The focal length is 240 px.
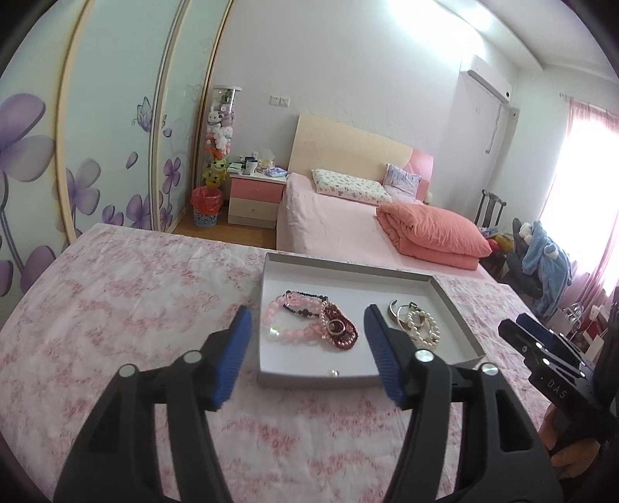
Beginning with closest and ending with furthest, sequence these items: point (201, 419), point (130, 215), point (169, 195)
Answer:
point (201, 419) → point (130, 215) → point (169, 195)

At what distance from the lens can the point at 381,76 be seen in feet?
5.683

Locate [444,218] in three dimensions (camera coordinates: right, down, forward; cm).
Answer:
(83.2, -20.6, 127.8)

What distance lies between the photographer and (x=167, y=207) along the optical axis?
1519 mm

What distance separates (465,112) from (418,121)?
2.382 feet

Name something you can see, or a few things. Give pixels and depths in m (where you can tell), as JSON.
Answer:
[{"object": "black bead strand", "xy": [305, 300]}, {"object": "loose pearl", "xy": [332, 372]}, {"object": "pink bead bracelet", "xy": [286, 330]}, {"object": "shallow white tray", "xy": [348, 279], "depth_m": 0.400}]

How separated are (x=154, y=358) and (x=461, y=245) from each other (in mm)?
1489

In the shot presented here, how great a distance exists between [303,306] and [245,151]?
6.710 ft

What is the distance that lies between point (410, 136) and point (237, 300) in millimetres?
2460

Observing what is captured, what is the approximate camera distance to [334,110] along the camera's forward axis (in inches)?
74.89

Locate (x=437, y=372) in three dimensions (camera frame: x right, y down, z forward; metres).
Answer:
(0.042, 0.040, 0.062)

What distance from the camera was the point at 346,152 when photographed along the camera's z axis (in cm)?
204.9

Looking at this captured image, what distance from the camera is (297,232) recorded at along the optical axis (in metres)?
1.236

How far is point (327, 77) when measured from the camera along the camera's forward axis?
172.4cm

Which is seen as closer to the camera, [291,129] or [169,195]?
[169,195]

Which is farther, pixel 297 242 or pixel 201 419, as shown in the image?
pixel 297 242

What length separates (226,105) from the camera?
158.6 cm

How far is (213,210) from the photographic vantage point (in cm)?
179.8
